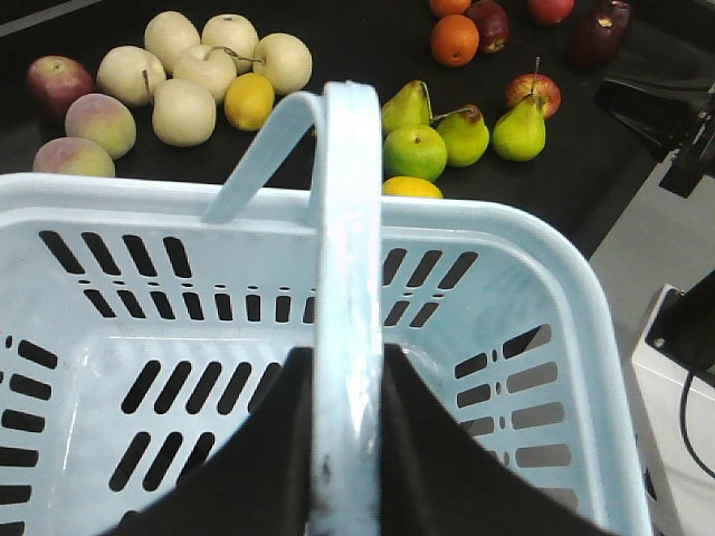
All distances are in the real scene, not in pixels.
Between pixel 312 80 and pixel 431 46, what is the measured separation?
20.9 centimetres

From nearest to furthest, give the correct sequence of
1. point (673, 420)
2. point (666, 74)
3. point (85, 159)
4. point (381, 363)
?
point (381, 363), point (673, 420), point (85, 159), point (666, 74)

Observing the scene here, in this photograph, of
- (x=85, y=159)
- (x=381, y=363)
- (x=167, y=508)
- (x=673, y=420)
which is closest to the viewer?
(x=167, y=508)

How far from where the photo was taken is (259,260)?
0.872 feet

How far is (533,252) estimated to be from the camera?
0.795 ft

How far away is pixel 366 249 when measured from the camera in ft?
0.377

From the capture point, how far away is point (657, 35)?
3.288 feet

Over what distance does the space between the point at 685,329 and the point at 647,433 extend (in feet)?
0.317

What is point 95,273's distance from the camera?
0.911 ft

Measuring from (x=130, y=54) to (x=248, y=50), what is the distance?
0.508 feet

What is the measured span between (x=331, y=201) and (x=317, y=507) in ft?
0.194

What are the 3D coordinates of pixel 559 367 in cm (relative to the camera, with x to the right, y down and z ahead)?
(9.2, 5.2, 23.4)

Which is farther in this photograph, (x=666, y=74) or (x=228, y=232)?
(x=666, y=74)

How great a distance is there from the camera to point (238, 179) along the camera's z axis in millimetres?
199

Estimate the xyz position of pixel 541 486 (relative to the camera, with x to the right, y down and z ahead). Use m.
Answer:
(0.085, 0.102, 0.236)

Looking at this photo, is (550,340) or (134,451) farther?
(134,451)

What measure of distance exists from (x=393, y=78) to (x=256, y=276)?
651 mm

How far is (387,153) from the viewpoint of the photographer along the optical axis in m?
0.678

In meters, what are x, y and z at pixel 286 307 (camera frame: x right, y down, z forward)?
(-0.033, 0.038, 0.332)

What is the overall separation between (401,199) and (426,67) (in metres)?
0.711

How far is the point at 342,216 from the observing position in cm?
11.7

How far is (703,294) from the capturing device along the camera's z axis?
0.476m
